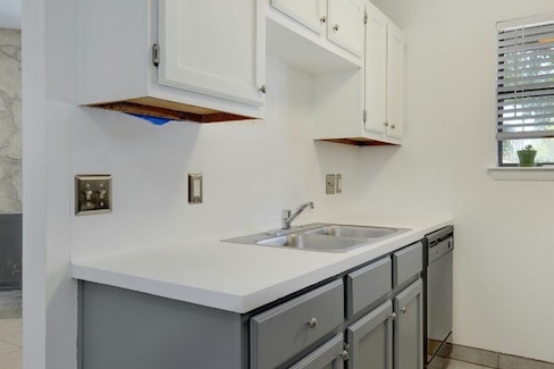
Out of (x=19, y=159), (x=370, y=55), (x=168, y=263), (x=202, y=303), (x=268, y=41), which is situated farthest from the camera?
(x=19, y=159)

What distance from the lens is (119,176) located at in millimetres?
1517

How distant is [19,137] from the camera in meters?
3.97

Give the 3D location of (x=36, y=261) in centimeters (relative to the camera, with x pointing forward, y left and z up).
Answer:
(134, 71, -23)

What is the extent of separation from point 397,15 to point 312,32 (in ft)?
4.34

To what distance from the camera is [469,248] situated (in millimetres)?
2812

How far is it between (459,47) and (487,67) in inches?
8.9

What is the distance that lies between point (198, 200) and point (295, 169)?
0.81 metres

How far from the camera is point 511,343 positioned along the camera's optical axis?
106 inches

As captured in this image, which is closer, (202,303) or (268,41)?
(202,303)

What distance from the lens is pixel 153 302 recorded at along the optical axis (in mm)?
1226

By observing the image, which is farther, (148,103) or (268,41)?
(268,41)

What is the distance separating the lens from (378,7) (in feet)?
10.2

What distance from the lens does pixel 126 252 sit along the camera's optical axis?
60.2 inches

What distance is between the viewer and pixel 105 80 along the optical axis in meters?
1.30

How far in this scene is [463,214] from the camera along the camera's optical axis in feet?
9.25

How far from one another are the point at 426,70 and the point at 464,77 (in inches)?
10.0

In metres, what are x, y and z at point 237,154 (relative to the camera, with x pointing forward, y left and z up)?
(2.05, 0.18, 0.14)

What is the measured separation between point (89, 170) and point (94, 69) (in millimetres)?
316

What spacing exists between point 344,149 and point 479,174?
86cm

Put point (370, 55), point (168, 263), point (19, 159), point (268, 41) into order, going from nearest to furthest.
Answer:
point (168, 263), point (268, 41), point (370, 55), point (19, 159)

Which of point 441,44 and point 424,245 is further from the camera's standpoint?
point 441,44

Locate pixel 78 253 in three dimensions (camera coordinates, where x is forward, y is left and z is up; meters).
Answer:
(1.40, 0.62, -0.22)
